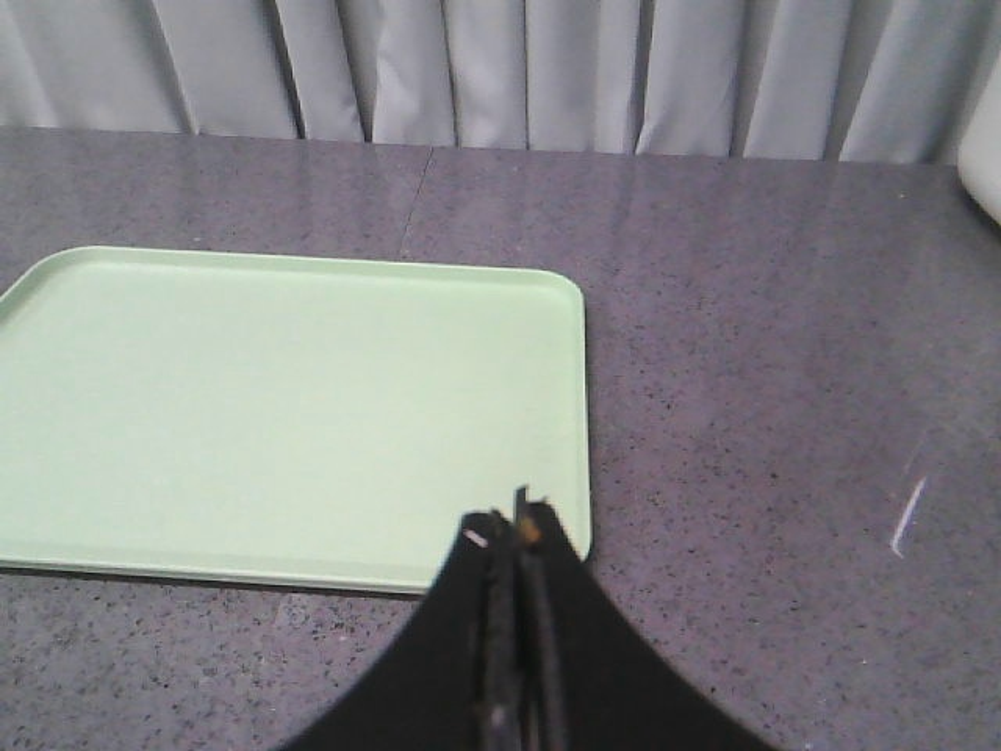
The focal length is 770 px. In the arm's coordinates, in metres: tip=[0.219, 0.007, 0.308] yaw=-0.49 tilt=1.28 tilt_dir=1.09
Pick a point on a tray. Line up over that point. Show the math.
Tray: at (221, 415)
Where the gripper would land: below the image
Error right in the image: about -0.162 m
Error up in the image: about 0.249 m
Image right, in the arm's axes = (cos(yaw), sin(yaw)) = (cos(-0.49), sin(-0.49)) = (0.882, -0.471)
Image up, in the arm's axes = (-sin(yaw), cos(yaw)) = (0.471, 0.882)
Move = error right * image right + error up * image up = -0.162 * (0.882, -0.471) + 0.249 * (0.471, 0.882) = (-0.026, 0.296) m
New position = tip + move = (0.219, 0.007) + (-0.026, 0.296) = (0.193, 0.303) m
Distance to move = sqrt((-0.026)^2 + 0.296^2) = 0.297 m
Lined up before moving (within 0.02 m)? 0.297 >= 0.02, so no
